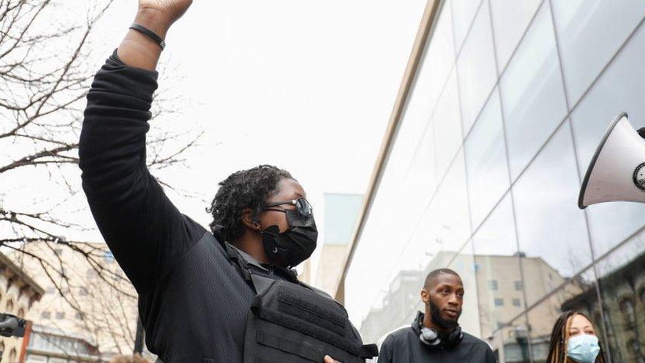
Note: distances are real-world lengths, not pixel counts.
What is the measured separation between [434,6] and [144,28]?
15412mm

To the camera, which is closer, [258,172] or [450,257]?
[258,172]

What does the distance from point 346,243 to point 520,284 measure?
4353 centimetres

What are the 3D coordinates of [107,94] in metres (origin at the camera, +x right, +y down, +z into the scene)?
(-0.56, -0.22, 1.72)

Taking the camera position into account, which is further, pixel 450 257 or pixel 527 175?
pixel 450 257

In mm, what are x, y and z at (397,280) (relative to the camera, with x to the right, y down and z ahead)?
(2430, 3177, 20982)

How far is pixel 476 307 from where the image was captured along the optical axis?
12.3 meters

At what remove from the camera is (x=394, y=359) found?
16.7 ft

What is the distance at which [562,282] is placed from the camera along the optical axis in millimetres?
8801

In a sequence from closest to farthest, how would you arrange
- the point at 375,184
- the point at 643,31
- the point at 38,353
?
the point at 643,31
the point at 375,184
the point at 38,353

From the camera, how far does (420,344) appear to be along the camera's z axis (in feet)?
17.1

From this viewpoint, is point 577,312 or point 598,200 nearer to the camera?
point 598,200

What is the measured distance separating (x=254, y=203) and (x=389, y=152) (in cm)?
2085

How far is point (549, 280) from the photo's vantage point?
30.3 ft

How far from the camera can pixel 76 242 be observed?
35.1ft

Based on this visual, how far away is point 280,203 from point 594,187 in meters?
1.18

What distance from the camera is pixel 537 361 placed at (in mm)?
9463

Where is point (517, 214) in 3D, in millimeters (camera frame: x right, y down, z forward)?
(3175, 531, 10576)

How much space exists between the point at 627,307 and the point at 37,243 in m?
8.50

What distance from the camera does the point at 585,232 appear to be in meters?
8.22

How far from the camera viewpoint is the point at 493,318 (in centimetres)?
1140

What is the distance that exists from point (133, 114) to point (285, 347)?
0.77 meters

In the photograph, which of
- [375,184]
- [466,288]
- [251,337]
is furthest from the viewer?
[375,184]
